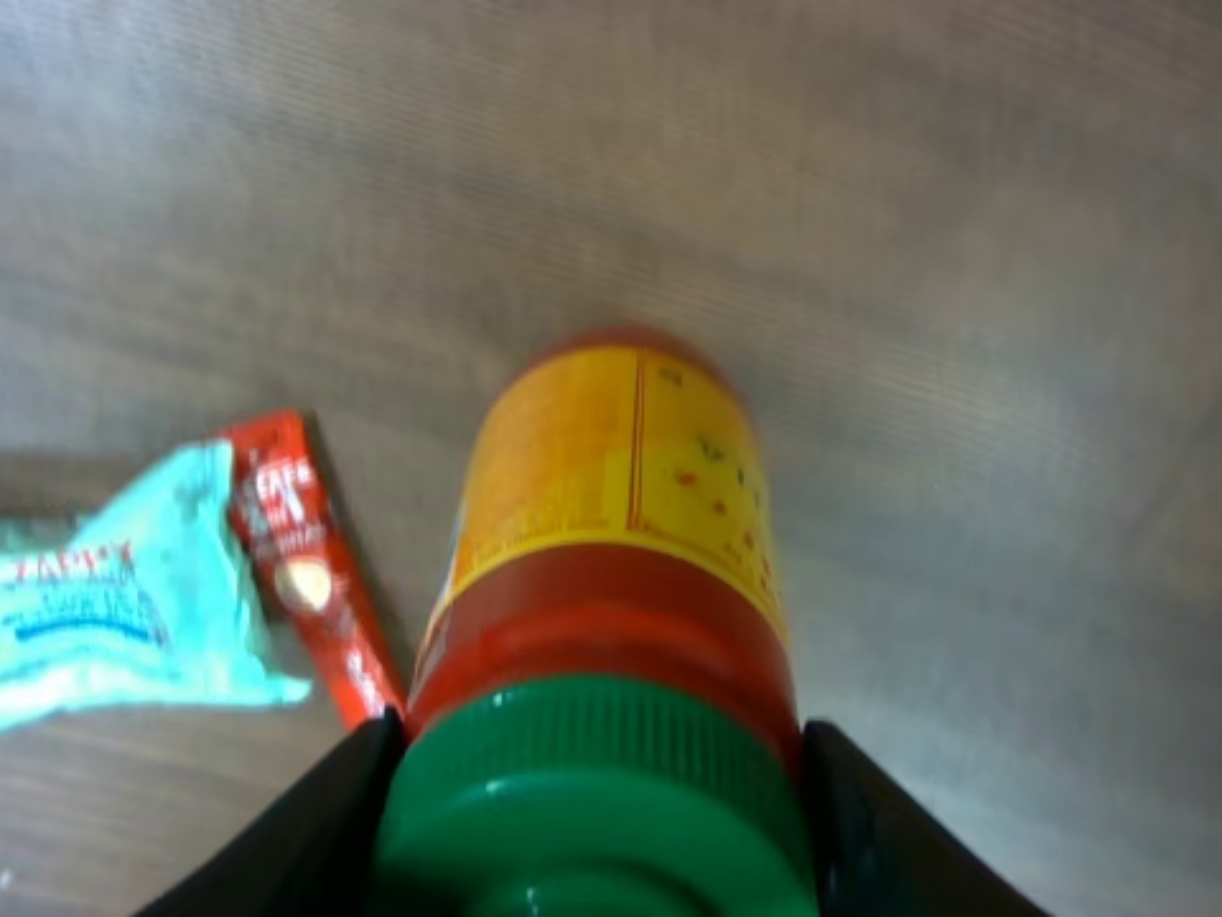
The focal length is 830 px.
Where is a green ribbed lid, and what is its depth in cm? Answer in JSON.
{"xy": [589, 801], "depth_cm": 6.4}
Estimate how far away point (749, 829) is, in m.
0.066
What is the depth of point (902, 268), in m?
0.231
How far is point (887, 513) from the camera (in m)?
0.255
